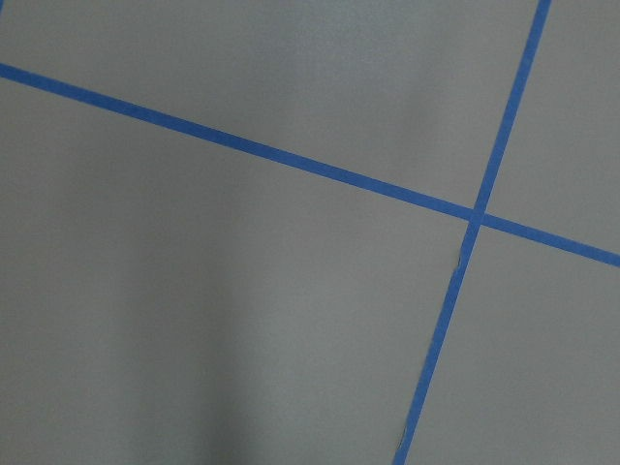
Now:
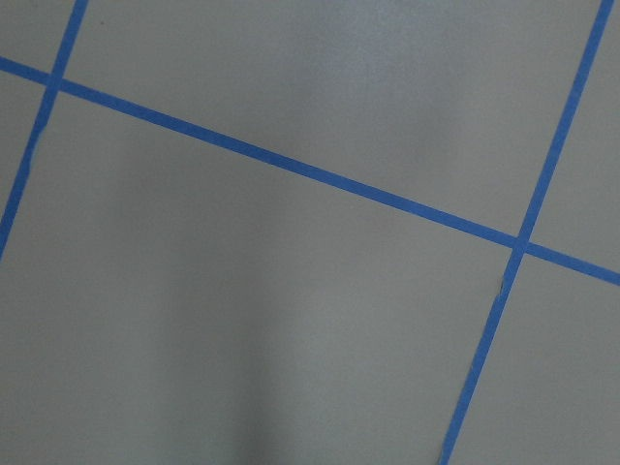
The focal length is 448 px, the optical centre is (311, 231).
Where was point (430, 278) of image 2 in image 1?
[387, 255]
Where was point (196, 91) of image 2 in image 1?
[132, 68]
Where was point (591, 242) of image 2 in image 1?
[546, 211]
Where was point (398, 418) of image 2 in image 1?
[360, 397]
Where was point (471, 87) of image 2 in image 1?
[421, 56]
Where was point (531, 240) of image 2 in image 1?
[487, 211]
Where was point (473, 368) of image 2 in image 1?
[433, 343]
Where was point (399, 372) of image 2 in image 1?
[359, 351]
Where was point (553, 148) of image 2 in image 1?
[506, 117]
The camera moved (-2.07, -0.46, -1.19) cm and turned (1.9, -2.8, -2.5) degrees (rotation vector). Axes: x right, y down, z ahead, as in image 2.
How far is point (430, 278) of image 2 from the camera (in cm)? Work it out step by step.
In image 1: (387, 255)
Lens distortion: small
Corrected for the turn = (387, 255) rotated by (-1.9, 2.8, 2.5) degrees = (408, 274)
Parallax in x = 408 - 430 = -22 px
Pixels from centre = 408 - 311 = 97 px
Depth = (focal length * move right - pixels from centre * move ahead) / parallax = (448 * (-2.07) - 97 * (-1.19)) / (-22) = (-927.36 - (-115.43)) / (-22) = -811.93 / (-22) = 36.9 cm
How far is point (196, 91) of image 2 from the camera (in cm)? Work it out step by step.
In image 1: (132, 68)
Lens distortion: small
Corrected for the turn = (132, 68) rotated by (-1.9, 2.8, 2.5) degrees = (165, 80)
Parallax in x = 165 - 196 = -31 px
Pixels from centre = 165 - 311 = -146 px
Depth = (focal length * move right - pixels from centre * move ahead) / parallax = (448 * (-2.07) - (-146) * (-1.19)) / (-31) = (-927.36 - 173.74) / (-31) = -1101.1 / (-31) = 35.5 cm
